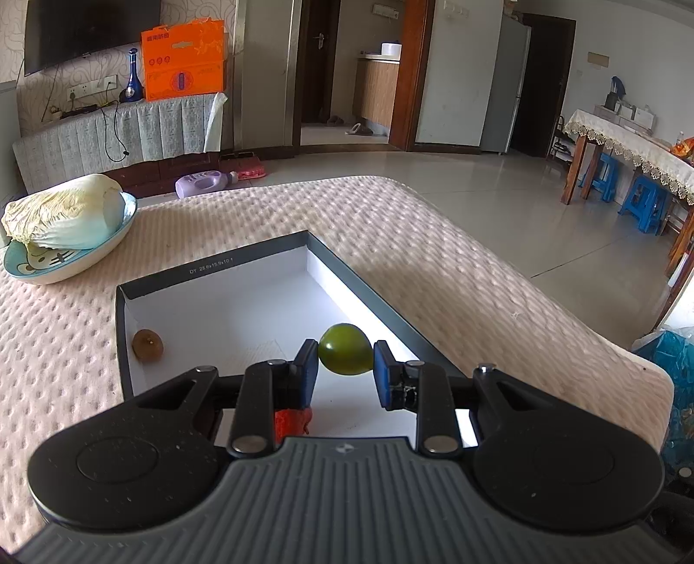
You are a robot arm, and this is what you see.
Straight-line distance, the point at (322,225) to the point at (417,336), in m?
0.225 m.
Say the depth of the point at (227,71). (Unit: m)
1.563 m.
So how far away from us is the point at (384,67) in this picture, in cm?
262.9 cm.
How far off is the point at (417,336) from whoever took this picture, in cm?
19.4 cm.
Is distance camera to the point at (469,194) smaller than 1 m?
Nope.
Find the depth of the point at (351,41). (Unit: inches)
110.5 in.
